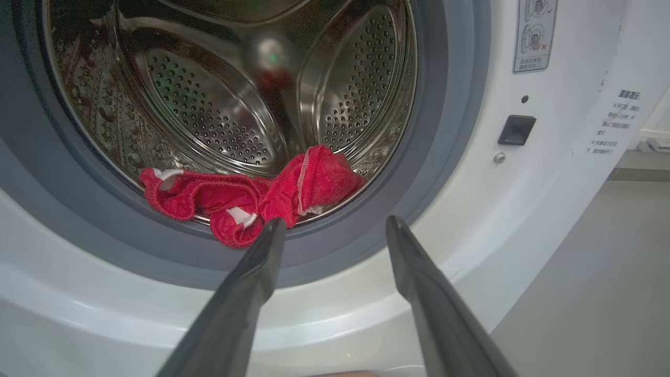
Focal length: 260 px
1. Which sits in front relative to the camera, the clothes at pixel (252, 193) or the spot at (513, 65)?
Closer: the spot at (513, 65)
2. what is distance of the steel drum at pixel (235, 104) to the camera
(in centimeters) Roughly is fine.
About 44 cm.
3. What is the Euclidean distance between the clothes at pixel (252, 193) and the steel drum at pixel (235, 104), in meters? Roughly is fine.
Roughly 0.24 m.
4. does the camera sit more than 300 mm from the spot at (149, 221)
No.
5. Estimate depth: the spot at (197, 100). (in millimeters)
It's about 427 mm away.
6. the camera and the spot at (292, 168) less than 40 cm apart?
Yes.
